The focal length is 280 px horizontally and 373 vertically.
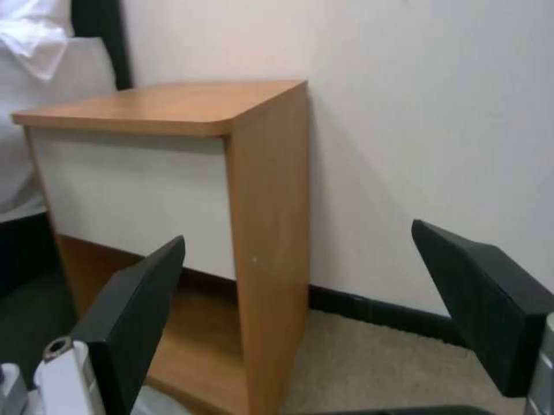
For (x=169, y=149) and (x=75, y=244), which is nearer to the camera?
(x=169, y=149)

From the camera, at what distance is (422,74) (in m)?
0.508

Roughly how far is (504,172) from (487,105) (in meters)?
0.102

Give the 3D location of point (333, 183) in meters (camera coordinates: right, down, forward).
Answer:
(0.129, -0.043, 0.638)

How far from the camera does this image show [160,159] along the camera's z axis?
0.356 metres

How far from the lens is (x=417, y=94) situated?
521mm

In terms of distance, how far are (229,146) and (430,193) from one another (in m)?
0.448

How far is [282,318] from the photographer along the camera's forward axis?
1.795ft

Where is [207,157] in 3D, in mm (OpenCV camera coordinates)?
(-81, -45, 330)

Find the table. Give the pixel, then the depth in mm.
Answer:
(271,231), 451 mm

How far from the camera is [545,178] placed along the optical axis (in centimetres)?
49.2

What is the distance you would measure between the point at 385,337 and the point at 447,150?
35.6 centimetres

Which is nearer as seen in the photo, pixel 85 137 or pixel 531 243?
pixel 85 137

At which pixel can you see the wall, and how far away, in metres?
[433, 115], 0.523 metres

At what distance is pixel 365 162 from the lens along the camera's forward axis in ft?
1.957

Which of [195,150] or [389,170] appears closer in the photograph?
[195,150]

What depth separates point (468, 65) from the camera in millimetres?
480

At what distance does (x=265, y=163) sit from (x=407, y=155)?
0.323 m

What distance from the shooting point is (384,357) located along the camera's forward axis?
25.13 inches
